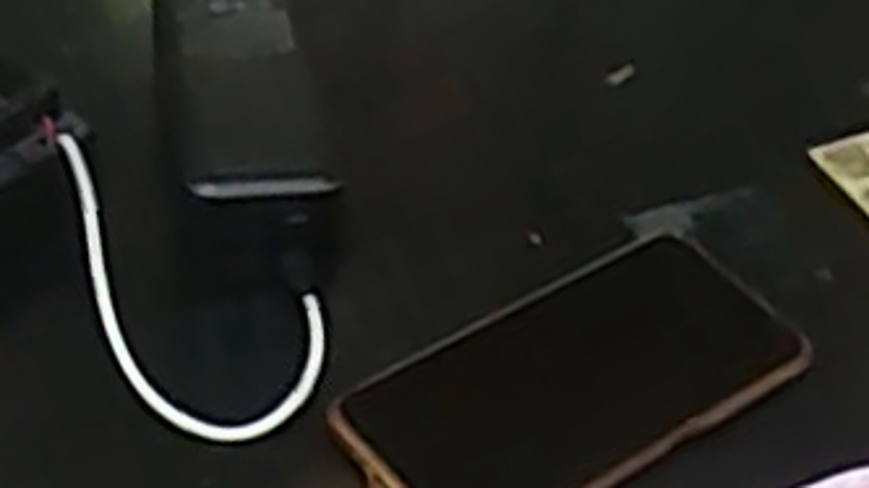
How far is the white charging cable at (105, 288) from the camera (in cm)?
52.4
